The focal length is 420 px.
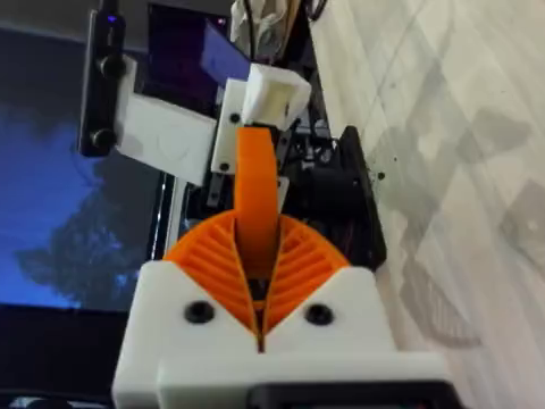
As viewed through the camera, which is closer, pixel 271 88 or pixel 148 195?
pixel 271 88

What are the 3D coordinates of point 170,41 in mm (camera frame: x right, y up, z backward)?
(-452, 724, -1810)

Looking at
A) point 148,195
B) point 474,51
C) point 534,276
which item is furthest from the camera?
point 148,195

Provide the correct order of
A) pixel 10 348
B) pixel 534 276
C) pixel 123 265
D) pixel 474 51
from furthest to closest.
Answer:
pixel 123 265 → pixel 10 348 → pixel 474 51 → pixel 534 276

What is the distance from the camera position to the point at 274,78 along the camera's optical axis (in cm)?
26.6

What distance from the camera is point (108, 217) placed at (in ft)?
7.712

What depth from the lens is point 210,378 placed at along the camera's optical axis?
9.8 centimetres

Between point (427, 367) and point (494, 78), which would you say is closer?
point (427, 367)

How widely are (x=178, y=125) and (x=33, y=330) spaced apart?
5.465 feet

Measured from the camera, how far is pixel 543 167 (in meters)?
0.265

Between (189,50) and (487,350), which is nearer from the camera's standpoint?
(487,350)

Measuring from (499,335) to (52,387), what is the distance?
170.6 cm

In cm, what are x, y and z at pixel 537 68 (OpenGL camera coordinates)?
(17.1, 8.8, -27.8)

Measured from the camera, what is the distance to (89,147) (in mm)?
359

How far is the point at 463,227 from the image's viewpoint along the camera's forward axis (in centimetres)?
32.8

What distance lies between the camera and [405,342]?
15.11 inches

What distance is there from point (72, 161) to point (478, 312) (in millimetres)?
2597

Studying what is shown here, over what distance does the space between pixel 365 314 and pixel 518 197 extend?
0.204 m

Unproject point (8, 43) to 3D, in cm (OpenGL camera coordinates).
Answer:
(-189.6, 115.6, -286.2)

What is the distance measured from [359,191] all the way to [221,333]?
0.383 meters

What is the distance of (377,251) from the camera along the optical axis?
43.5 cm

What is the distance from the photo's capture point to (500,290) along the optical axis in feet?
0.939

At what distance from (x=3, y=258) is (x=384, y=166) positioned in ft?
7.284
